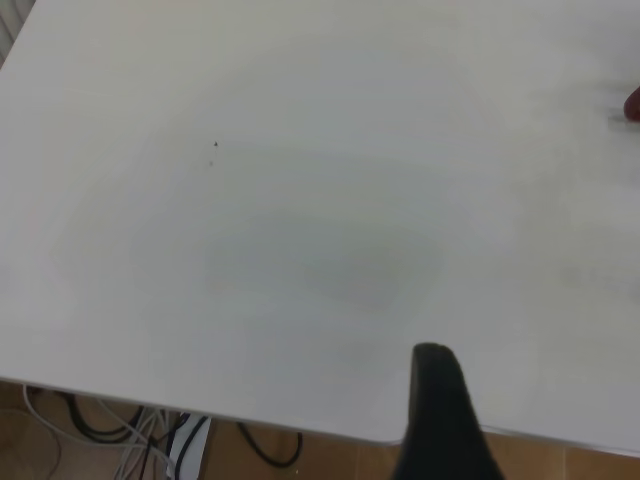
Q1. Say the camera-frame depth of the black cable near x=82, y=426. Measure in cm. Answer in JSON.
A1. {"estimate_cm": 155.2}

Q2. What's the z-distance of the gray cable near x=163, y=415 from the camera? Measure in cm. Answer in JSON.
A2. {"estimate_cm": 159.0}

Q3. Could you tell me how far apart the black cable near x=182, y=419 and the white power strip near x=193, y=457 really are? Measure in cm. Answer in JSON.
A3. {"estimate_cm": 11.3}

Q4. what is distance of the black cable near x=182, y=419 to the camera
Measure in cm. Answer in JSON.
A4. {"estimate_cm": 158.2}

